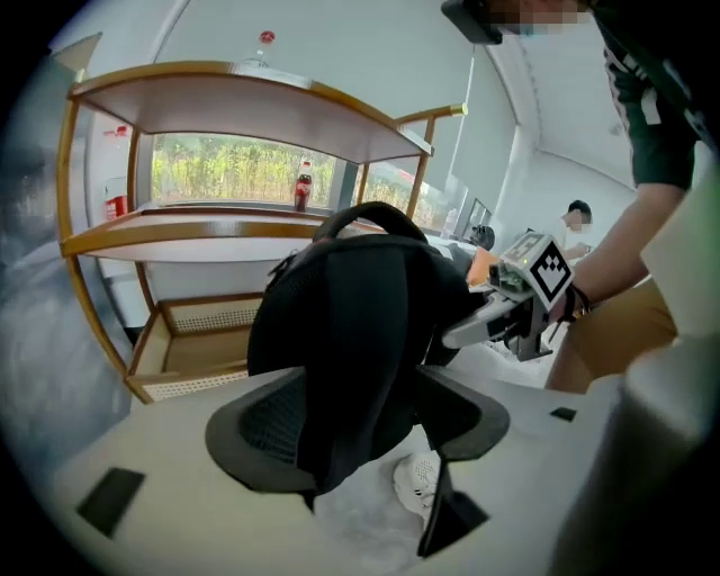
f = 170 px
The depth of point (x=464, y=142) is 109 centimetres.
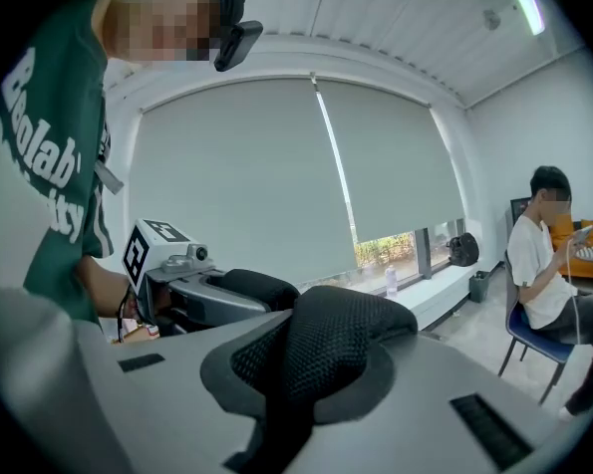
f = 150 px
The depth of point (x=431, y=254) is 150 centimetres.
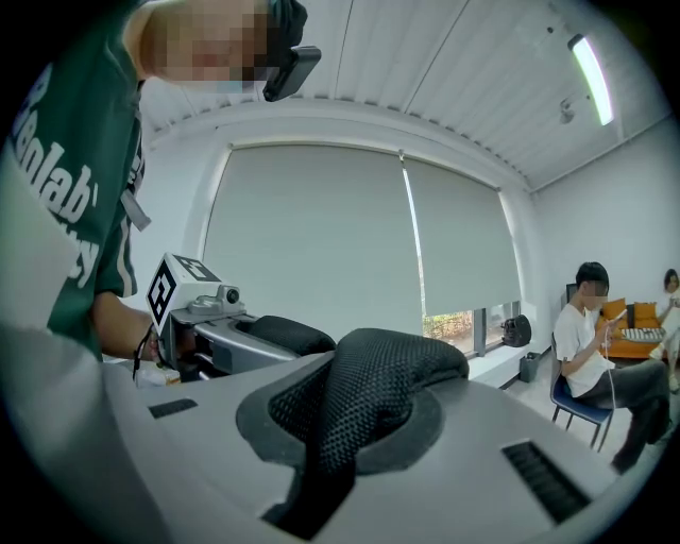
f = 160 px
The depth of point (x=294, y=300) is 115 centimetres.
